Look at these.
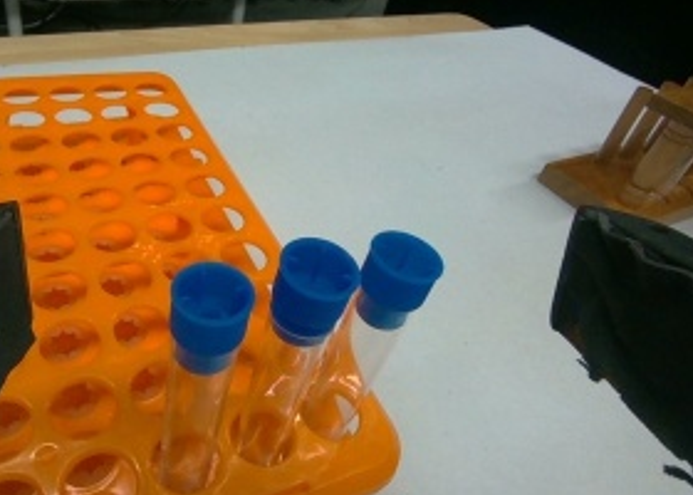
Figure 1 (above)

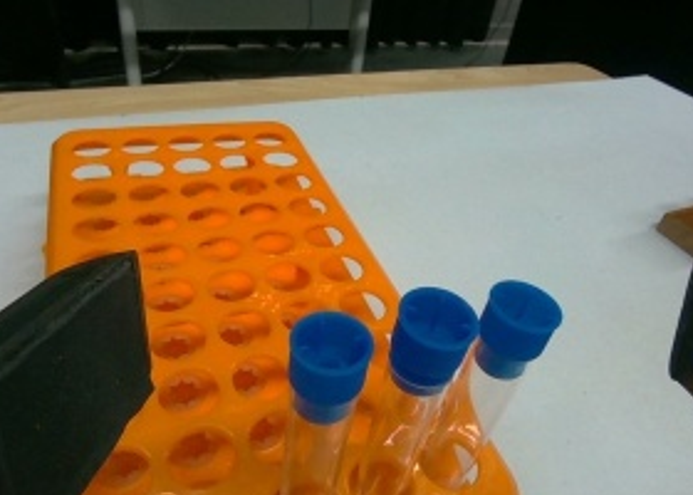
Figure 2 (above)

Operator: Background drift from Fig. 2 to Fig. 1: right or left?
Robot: left
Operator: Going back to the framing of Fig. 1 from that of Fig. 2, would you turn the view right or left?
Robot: right
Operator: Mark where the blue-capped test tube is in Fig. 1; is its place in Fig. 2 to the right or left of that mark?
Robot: right
